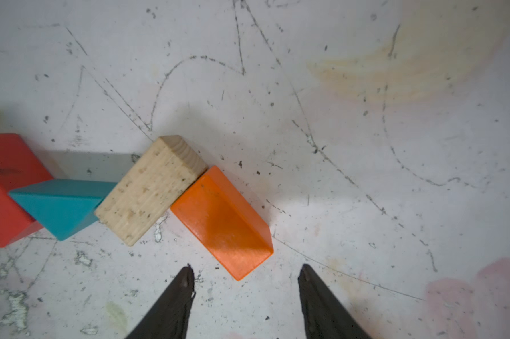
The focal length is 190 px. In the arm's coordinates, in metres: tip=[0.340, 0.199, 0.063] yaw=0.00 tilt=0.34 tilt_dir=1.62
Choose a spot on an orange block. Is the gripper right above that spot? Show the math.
Orange block: pixel (211, 208)
Where the gripper would land: (245, 256)
Error right in the image ≈ -0.020 m
Error up in the image ≈ 0.028 m
Image right, in the arm's axes = (cos(yaw), sin(yaw)) = (cos(0.00), sin(0.00)) = (1.000, 0.000)
Image up, in the arm's axes = (-sin(yaw), cos(yaw)) = (0.000, 1.000)
Move = error right × image right + error up × image up = -0.020 × (1.000, 0.000) + 0.028 × (0.000, 1.000) = (-0.020, 0.028) m
Target = tip + move = (0.340, 0.199) + (-0.020, 0.028) = (0.320, 0.227) m
Distance to move = √((-0.020)² + 0.028²) = 0.034 m
Lined up (within 0.02 m)? 0.034 ≥ 0.02, so no
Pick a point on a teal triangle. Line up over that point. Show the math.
Teal triangle: pixel (60, 202)
Where the gripper would land: (245, 256)
Error right in the image ≈ -0.106 m
Error up in the image ≈ 0.030 m
Image right, in the arm's axes = (cos(yaw), sin(yaw)) = (cos(0.00), sin(0.00)) = (1.000, 0.000)
Image up, in the arm's axes = (-sin(yaw), cos(yaw)) = (0.000, 1.000)
Move = error right × image right + error up × image up = -0.106 × (1.000, 0.000) + 0.030 × (0.000, 1.000) = (-0.106, 0.030) m
Target = tip + move = (0.340, 0.199) + (-0.106, 0.030) = (0.234, 0.229) m
Distance to move = √((-0.106)² + 0.030²) = 0.110 m
Lined up before the move (within 0.02 m)? 0.110 ≥ 0.02, so no
